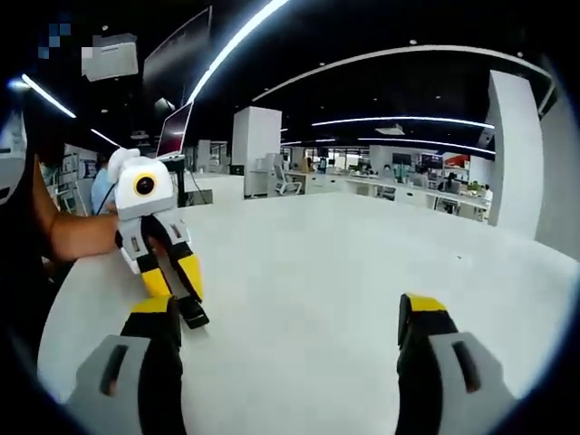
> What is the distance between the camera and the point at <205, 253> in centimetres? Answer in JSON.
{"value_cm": 28}
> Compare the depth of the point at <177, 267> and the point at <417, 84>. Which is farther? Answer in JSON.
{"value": "point at <417, 84>"}
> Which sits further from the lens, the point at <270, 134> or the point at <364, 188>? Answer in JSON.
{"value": "point at <270, 134>"}
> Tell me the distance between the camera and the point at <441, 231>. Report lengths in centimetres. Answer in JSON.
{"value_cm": 41}
